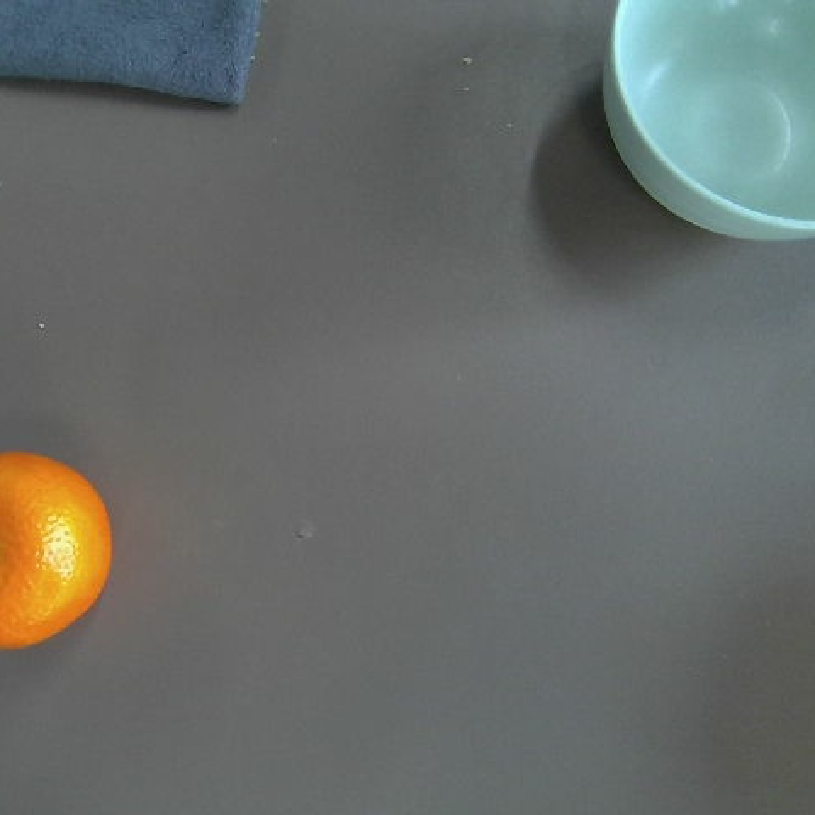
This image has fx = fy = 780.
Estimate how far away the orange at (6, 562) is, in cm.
27.6
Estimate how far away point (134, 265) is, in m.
0.34
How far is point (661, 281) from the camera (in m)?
0.33
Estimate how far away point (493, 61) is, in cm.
34.7
